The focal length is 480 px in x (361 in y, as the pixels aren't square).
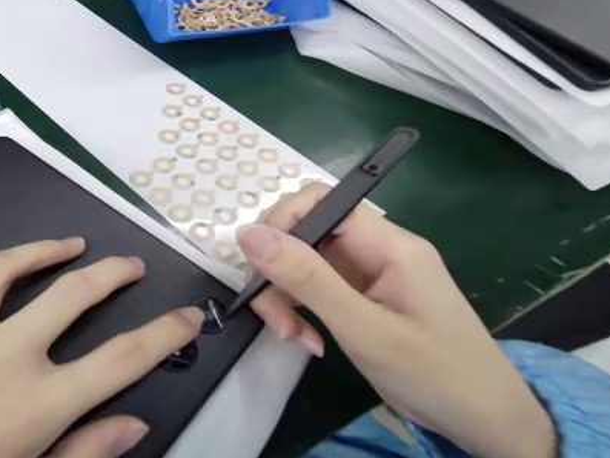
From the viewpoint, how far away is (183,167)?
27.6 centimetres

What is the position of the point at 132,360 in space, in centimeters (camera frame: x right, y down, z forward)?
(-5.3, 5.4, 16.5)

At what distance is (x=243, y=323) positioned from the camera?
0.21 metres

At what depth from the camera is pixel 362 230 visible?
197 millimetres

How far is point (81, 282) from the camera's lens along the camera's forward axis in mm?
155

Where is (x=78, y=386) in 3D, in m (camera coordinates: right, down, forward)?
(-0.065, 0.061, 0.153)

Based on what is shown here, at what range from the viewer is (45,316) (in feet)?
0.49

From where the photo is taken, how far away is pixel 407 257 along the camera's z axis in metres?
0.19

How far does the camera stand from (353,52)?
1.107 ft

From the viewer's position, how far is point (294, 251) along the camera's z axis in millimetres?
182

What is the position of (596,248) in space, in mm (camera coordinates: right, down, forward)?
(148, 4, 353)

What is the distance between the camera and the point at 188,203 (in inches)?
10.61
